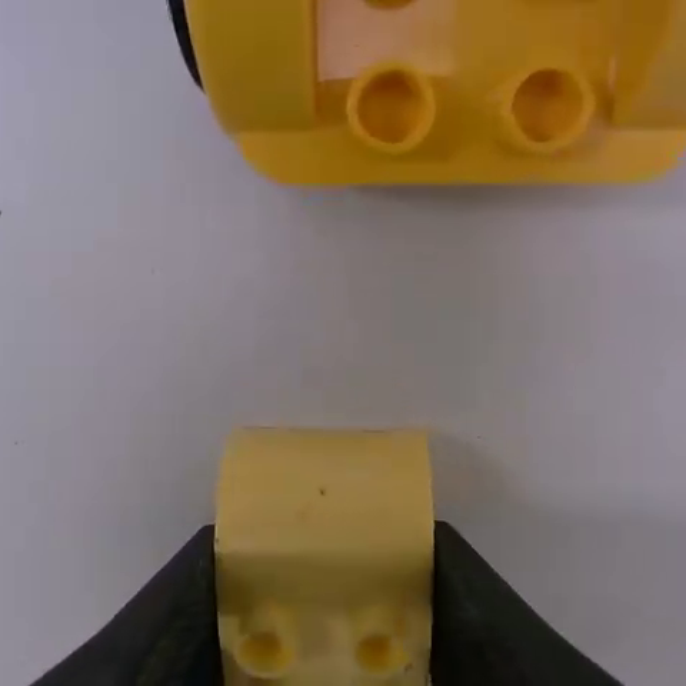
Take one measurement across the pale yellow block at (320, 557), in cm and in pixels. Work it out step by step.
Actual span ≈ 3.1 cm
Edges: (216, 557), (432, 557)
Span in pixels = 432 - 216 = 216 px
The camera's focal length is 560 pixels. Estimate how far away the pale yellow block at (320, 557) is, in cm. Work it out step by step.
Distance from the camera = focal length * actual span / span in pixels = 560 * 3.1 / 216 = 8.0 cm
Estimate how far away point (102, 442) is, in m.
0.10
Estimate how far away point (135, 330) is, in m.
0.09
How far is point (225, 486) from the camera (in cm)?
8.3
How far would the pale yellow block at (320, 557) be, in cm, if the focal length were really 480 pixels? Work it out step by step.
Distance from the camera = focal length * actual span / span in pixels = 480 * 3.1 / 216 = 6.9 cm
